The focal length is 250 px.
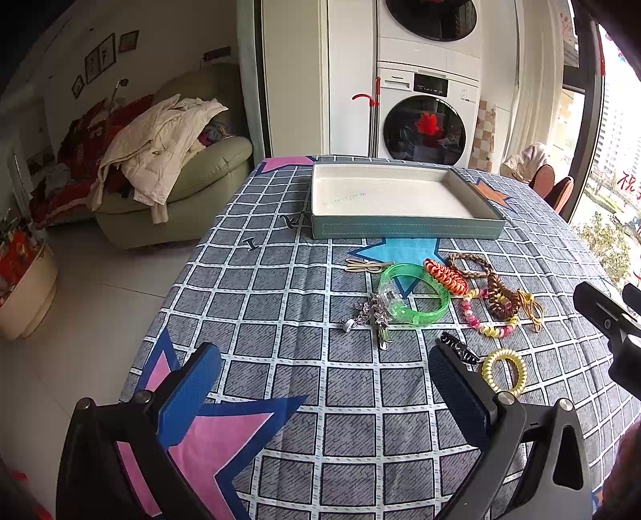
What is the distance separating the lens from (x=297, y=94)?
897mm

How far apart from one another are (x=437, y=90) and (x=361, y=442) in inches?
58.94

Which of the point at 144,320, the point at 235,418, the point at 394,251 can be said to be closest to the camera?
the point at 235,418

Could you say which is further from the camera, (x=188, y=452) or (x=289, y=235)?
(x=289, y=235)

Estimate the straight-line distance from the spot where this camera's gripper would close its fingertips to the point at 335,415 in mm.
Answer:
77

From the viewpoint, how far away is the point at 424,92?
98.2 centimetres

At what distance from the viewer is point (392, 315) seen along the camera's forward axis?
22.5 centimetres

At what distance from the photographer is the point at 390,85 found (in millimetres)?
998

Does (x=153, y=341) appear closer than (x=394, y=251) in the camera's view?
Yes

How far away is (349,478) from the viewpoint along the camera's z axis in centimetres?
12.5

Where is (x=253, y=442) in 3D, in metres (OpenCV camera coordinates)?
(-0.051, 0.124, 0.145)

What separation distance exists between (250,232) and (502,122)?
1727 millimetres

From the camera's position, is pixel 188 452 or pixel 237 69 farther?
pixel 237 69

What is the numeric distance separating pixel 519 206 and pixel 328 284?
1.595ft

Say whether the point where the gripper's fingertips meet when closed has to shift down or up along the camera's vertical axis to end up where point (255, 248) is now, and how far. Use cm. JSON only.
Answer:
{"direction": "up", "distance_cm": 6.7}

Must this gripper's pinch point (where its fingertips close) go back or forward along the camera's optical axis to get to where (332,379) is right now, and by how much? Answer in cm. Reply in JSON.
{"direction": "forward", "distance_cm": 5.3}

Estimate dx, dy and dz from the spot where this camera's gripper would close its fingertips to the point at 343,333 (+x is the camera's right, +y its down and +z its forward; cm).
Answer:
(1.8, 1.9, 8.5)

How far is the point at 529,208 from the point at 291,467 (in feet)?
2.10

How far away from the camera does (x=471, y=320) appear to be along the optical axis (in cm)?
21.2

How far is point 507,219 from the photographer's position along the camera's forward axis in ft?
1.18

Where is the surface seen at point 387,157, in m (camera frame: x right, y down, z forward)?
(0.374, -0.680, 1.292)

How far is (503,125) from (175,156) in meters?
1.89

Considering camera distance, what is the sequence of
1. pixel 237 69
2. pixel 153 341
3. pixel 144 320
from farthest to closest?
pixel 237 69 > pixel 144 320 > pixel 153 341

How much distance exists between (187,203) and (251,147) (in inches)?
17.55

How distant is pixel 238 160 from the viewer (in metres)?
0.95

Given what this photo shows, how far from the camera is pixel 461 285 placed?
0.23 m

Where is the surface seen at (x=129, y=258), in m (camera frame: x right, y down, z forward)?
(-1.199, -0.094, 1.181)
